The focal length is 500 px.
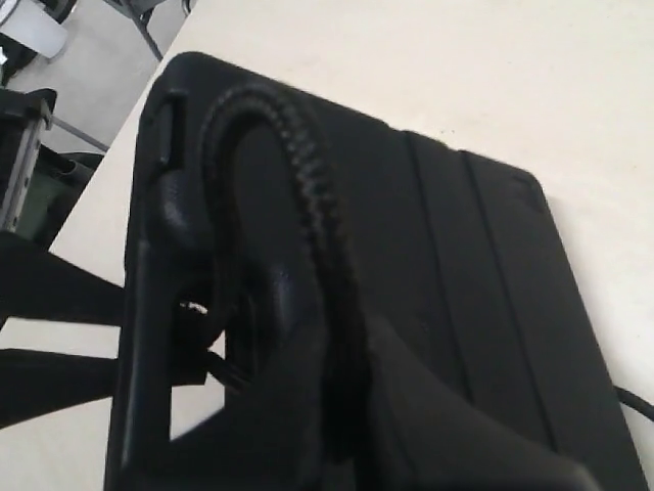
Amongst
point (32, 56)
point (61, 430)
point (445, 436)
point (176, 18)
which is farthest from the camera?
point (32, 56)

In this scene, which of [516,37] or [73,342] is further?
[73,342]

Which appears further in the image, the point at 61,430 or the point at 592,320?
the point at 61,430

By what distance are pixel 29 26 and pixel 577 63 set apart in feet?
10.208

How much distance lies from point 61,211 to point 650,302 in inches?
46.51

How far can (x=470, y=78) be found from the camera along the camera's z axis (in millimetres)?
384

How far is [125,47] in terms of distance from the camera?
249.6cm

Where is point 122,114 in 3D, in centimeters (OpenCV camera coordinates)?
(-91.7, -50.1, 228.2)

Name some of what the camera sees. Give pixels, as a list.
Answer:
- ribbed case [481,266]
- braided cord [306,184]

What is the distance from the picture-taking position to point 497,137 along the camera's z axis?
0.354m

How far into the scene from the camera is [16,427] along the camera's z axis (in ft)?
1.758

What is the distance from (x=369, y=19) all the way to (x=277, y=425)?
0.457 meters

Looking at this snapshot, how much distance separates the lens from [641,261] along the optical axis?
10.94 inches

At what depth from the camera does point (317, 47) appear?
0.493m

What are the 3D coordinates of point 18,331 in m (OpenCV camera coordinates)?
(-0.365, 0.127, 0.605)

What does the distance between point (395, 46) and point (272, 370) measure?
40.1 centimetres

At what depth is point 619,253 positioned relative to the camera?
28.5cm

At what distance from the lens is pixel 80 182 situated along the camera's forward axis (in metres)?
1.204
